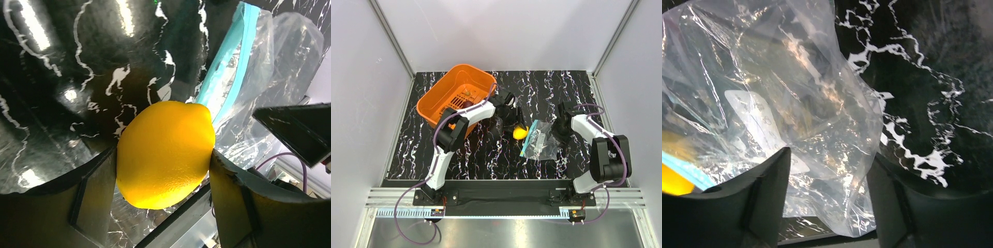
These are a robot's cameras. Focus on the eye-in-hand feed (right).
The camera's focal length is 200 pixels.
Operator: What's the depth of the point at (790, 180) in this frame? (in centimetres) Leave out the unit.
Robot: 22.2
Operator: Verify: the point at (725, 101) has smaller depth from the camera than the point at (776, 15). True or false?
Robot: False.
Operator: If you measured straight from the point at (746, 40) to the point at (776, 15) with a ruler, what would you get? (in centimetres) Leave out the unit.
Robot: 2.7
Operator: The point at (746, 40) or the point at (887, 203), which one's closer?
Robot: point at (887, 203)
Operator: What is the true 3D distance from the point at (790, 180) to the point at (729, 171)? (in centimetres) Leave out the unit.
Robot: 6.8
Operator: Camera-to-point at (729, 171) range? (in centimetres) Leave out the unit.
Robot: 22.2
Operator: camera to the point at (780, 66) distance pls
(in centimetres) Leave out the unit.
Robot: 14.0
